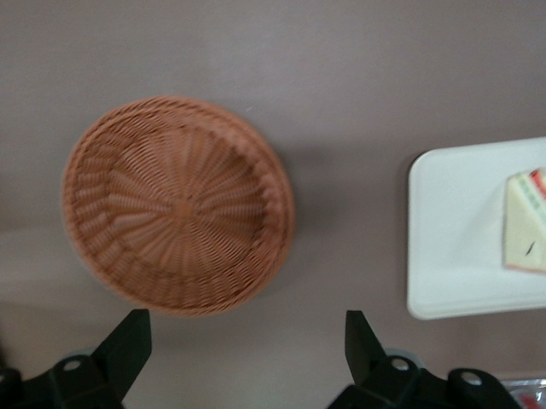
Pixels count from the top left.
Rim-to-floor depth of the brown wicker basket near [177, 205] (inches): 2
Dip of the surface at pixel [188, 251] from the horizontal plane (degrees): 2
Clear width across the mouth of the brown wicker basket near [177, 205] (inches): 11
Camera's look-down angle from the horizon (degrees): 73
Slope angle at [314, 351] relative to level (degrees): 0
